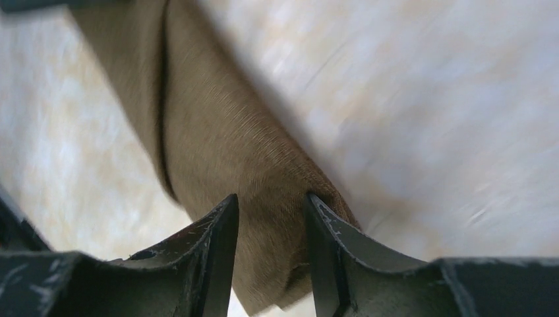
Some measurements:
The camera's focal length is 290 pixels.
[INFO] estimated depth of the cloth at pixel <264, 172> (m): 0.153
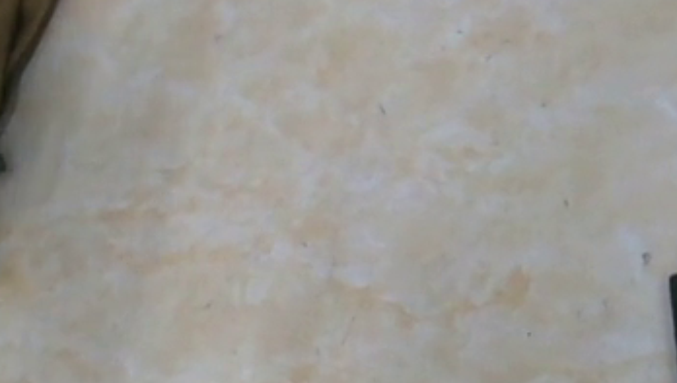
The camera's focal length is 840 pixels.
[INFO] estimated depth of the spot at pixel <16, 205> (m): 0.548
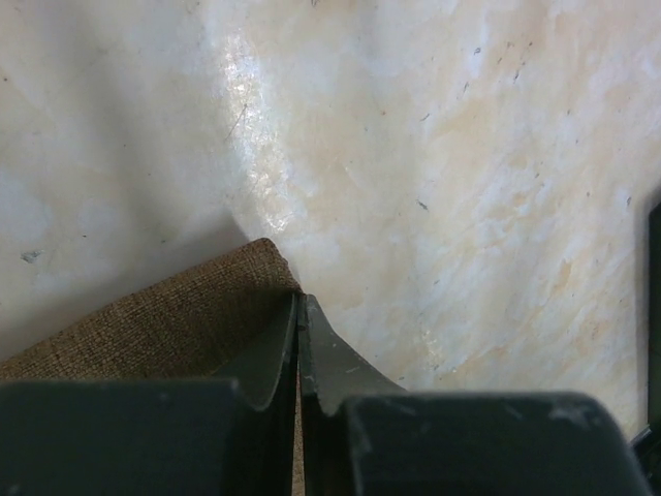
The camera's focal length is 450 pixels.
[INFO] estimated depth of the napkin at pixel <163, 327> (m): 0.125
